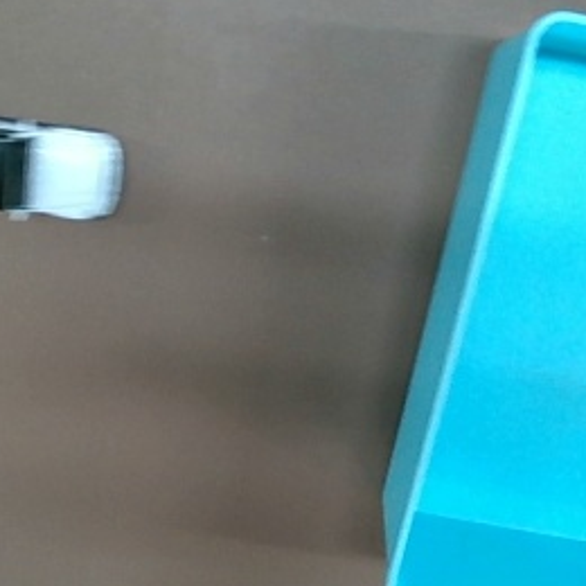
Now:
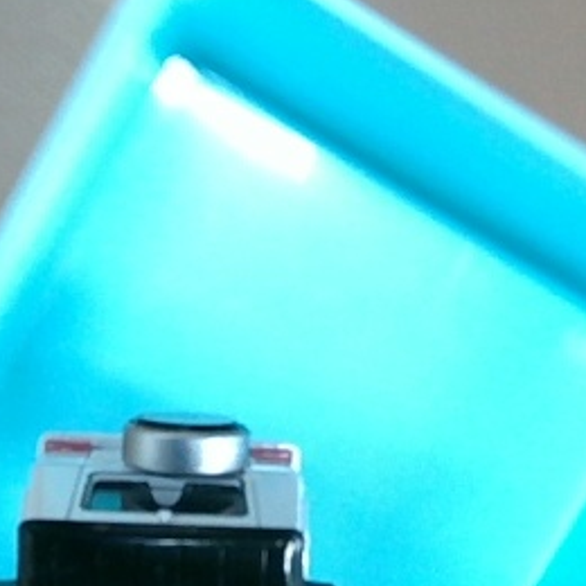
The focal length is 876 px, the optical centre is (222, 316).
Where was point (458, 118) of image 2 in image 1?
out of view
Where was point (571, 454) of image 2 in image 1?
out of view
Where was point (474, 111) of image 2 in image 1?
out of view
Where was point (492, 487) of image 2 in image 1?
out of view
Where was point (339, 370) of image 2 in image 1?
out of view
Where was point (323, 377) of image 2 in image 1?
out of view
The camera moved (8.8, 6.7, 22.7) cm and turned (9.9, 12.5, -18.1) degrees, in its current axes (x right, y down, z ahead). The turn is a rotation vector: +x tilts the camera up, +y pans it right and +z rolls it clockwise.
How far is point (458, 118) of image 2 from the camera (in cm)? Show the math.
Match in image 1: out of view, so can't triangulate
Depth: about 23.0 cm
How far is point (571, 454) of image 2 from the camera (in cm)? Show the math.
Match in image 1: out of view, so can't triangulate
Depth: about 33.7 cm
